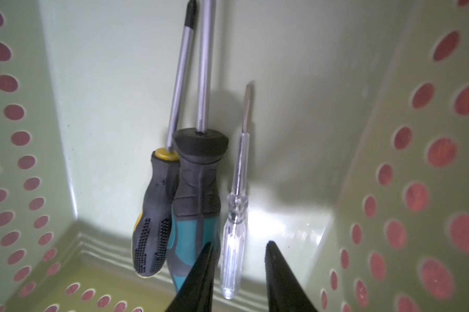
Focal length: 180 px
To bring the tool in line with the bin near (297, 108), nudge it right.
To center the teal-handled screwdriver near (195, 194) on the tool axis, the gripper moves 2.2 centimeters left and 3.0 centimeters up.
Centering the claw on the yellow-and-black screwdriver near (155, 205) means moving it 5.0 centimeters left and 1.5 centimeters up.
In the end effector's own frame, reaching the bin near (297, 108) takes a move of 3.0 centimeters right, 6.6 centimeters up and 2.8 centimeters forward.
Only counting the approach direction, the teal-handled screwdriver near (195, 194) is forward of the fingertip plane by 0.8 centimeters.
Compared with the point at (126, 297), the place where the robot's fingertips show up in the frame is higher.
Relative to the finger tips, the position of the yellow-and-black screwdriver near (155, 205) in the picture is higher.
